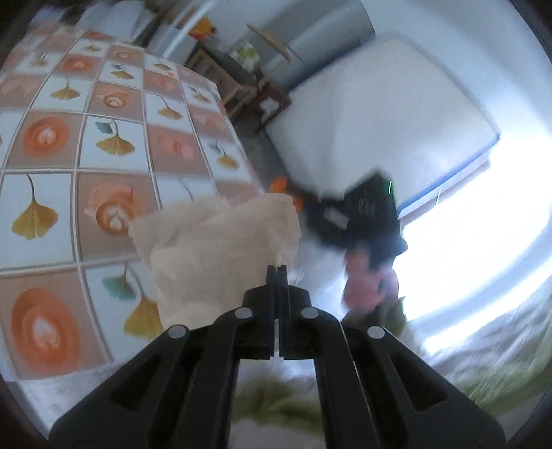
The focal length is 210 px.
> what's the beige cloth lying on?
The beige cloth is on the checked surface with the leaf and circle patterns.
> Report the depth value at the spot at x=275, y=175.
Approx. 1.65 meters
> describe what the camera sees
A tilted wide-angle view shows a black gripper in front of a crumpled beige cloth on a checked surface with leaf and circle patterns, with a hand and a dark device blurred to the right.
> Say whether the point at x=281, y=184 is located less than 0.1 meters from the camera that shot this.
No
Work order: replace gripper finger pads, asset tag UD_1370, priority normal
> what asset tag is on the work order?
UD_1370
> How far into the scene is the point at x=373, y=114, counting from the camera?
Approx. 1.45 meters
> Can you tell me whether the spot at x=448, y=285 or the tiled table at x=103, y=145 is closer to the camera?
The tiled table at x=103, y=145
